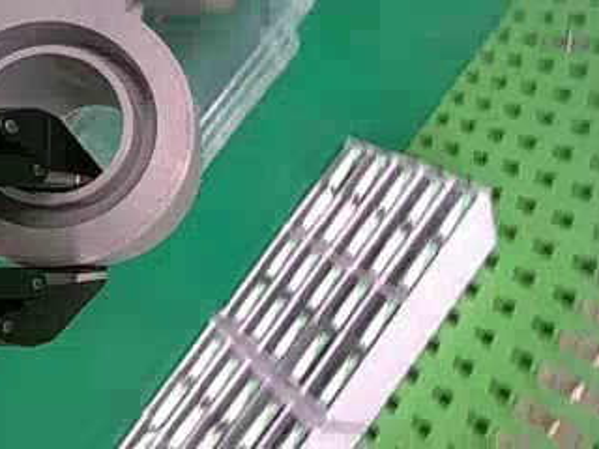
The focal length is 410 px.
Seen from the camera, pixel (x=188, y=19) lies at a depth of 35.8 centimetres.
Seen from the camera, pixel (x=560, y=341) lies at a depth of 52.7 centimetres.
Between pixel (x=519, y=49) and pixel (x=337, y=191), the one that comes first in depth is pixel (x=337, y=191).
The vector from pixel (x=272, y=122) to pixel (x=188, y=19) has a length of 17.7 centimetres.
